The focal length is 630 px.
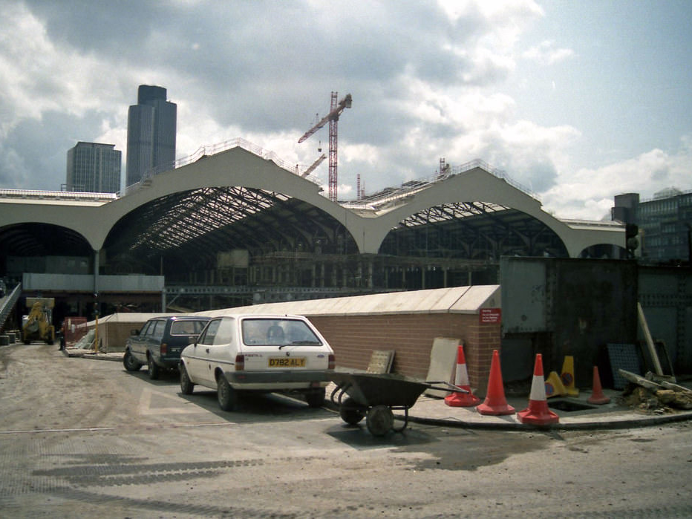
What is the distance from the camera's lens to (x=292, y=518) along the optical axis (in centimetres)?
471

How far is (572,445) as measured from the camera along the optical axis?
734 cm

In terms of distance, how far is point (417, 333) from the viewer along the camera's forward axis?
12172 millimetres

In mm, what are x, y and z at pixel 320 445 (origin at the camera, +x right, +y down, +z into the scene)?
(-307, 2228, 7596)

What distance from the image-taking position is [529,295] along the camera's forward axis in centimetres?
1095

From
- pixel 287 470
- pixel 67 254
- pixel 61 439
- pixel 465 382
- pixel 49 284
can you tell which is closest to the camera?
pixel 287 470

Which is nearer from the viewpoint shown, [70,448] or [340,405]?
[70,448]

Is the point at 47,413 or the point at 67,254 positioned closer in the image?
the point at 47,413

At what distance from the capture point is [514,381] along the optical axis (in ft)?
36.0

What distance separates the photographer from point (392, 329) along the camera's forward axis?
1308 centimetres

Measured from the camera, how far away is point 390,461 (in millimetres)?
6628

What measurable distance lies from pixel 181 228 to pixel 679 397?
6530 centimetres

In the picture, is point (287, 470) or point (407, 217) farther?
point (407, 217)

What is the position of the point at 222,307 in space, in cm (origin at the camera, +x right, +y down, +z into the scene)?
(-1396, 537, 7142)

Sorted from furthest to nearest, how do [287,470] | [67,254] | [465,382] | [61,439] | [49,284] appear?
[67,254] → [49,284] → [465,382] → [61,439] → [287,470]

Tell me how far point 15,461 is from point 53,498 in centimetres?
166

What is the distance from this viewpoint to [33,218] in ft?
151

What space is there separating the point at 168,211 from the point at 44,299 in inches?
646

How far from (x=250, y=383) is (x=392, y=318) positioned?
13.8 ft

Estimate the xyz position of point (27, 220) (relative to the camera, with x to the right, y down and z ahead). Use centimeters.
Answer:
(-2327, -282, 4605)

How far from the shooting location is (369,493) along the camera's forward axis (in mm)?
5376

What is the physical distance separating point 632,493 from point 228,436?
15.8 ft

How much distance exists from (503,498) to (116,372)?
50.1ft
